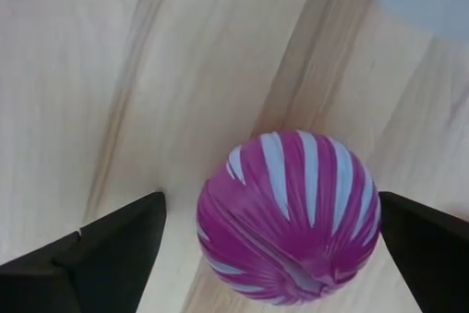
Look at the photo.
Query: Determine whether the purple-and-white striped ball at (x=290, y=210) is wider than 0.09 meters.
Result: no
